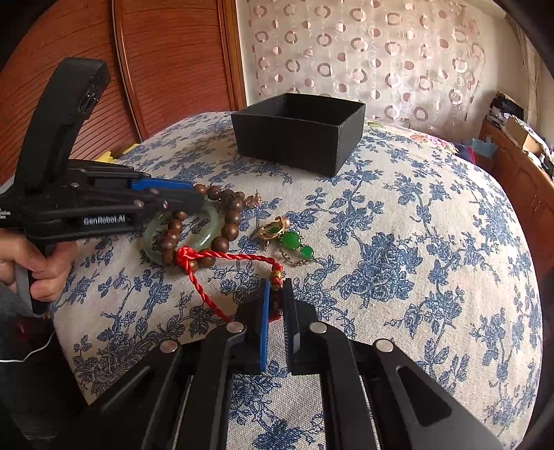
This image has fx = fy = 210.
Q1. Find the distance between the spot at (143, 84) and the camera. (in centimeters)
A1. 63.3 cm.

Q2. The spot at (123, 294) — depth? (in centimeters)
A2. 13.1 cm.

Q3. What's the camera depth reading for the spot at (345, 408)? (in centimeters)
A3. 4.0 cm.

Q4. Give the 3D distance separating the spot at (122, 224) and the spot at (143, 84). (in centimeters)
A4. 97.9 cm.

Q5. I want to know how far the spot at (122, 224) is from the camera. (in centimeters)
A5. 10.1 cm.

Q6. How much farther from the camera is the spot at (375, 131) than the spot at (220, 243)? (in centimeters)
A6. 15.1 cm.

Q7. Give an estimate of the distance between the spot at (220, 243) and the spot at (345, 408). (in centimeters)
A7. 12.8 cm.

Q8. How far is the spot at (181, 339) from me, looking through this camera? (in centimeters)
A8. 10.9 cm.

